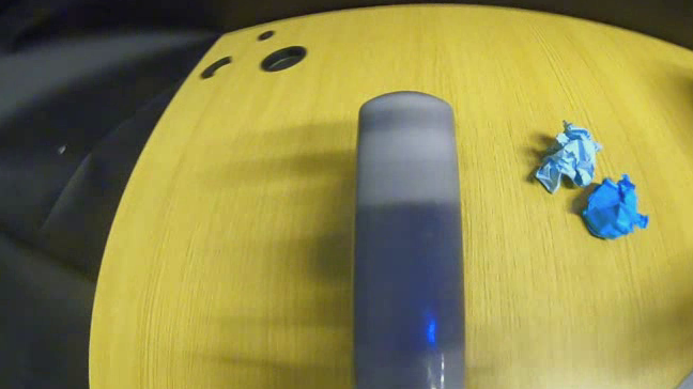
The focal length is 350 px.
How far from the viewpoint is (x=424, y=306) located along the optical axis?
0.314 ft

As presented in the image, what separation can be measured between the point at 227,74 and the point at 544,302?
1.343 ft

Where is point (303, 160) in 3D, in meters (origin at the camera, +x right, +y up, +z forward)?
(-0.033, 0.030, 0.260)

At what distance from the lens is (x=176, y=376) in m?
0.184

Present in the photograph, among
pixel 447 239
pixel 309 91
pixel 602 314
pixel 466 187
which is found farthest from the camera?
pixel 309 91

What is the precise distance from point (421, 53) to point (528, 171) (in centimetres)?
18.5

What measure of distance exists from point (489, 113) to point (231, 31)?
41.2 cm

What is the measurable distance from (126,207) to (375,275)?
11.44 inches

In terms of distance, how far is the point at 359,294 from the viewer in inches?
4.13

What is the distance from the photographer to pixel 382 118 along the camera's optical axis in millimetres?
130

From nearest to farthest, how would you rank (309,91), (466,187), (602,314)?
(602,314) → (466,187) → (309,91)

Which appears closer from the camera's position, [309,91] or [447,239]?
[447,239]

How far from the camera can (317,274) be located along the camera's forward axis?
0.205 metres

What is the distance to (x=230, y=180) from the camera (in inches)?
10.50

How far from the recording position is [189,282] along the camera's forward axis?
0.222 meters

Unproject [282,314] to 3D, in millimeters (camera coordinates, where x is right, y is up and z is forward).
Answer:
(-41, -81, 194)

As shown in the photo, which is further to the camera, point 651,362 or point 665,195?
point 665,195

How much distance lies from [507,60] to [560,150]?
0.518 ft

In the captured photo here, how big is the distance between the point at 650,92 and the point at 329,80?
34.2 cm

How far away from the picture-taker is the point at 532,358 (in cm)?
14.9

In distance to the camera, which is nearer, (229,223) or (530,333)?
(530,333)

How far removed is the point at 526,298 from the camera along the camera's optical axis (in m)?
0.170

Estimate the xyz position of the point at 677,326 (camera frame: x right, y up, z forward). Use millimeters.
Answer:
(217, -86, 129)
